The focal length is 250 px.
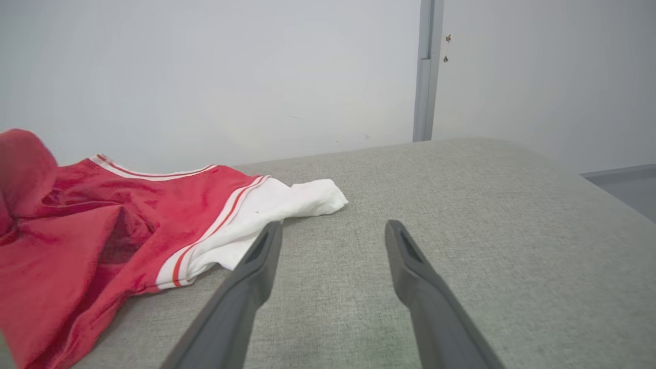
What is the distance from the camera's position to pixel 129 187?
28.1cm

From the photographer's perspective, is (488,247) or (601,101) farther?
(601,101)

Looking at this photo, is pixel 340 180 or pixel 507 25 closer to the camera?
pixel 340 180

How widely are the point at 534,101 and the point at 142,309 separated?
0.837m

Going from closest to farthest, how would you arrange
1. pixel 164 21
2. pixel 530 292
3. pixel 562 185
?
1. pixel 530 292
2. pixel 562 185
3. pixel 164 21

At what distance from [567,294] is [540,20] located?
2.073 ft

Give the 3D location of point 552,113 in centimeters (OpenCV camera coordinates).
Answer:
(59.0, -18.7, 64.0)

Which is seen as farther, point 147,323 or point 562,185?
point 562,185

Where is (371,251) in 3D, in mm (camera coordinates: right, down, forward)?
(35, 53, 199)

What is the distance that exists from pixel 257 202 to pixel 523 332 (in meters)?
0.223

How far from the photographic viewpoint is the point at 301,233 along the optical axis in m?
0.221

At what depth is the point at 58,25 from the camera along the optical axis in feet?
1.243

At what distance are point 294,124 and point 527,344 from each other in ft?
1.545

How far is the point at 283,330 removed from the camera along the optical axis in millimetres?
155

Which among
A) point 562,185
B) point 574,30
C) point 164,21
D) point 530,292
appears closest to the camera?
point 530,292

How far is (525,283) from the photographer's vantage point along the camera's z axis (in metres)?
0.168

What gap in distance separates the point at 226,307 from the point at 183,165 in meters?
0.547

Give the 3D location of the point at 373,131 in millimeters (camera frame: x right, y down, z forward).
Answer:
(101, -113, 546)

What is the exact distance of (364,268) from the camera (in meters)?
0.186

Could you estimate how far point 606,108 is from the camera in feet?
2.157

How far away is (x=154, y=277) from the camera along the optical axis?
17.2 cm

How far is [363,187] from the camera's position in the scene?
0.278m

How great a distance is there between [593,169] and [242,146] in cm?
105.6
